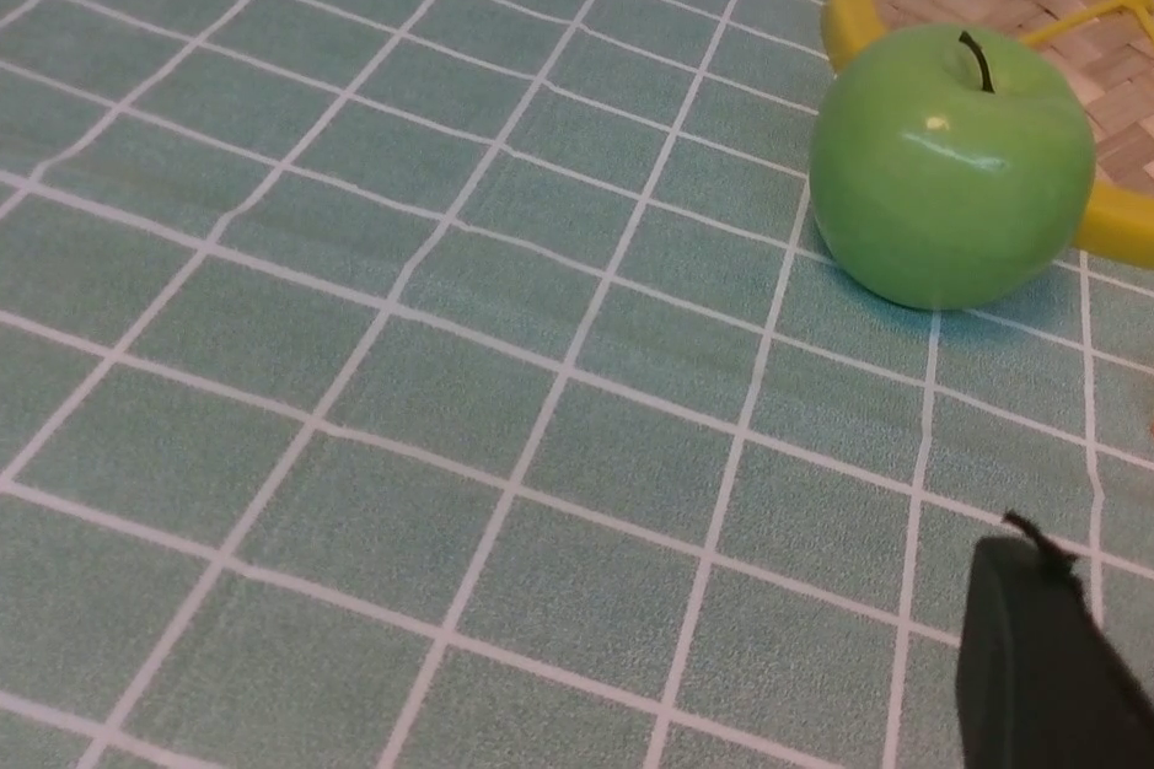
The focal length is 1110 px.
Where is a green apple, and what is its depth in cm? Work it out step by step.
Position in the image: (954, 134)
Edge pixels: (810, 155), (1092, 181)
Size in pixels = √((1092 - 810)² + (181 - 155)²) = 283 px
Physical size ≈ 7.8 cm
Depth = focal length × physical size / size in pixels = 1110 × 7.8 / 283 = 30.6 cm
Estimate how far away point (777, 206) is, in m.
0.356
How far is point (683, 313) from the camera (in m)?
0.311
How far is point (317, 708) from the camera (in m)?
0.212
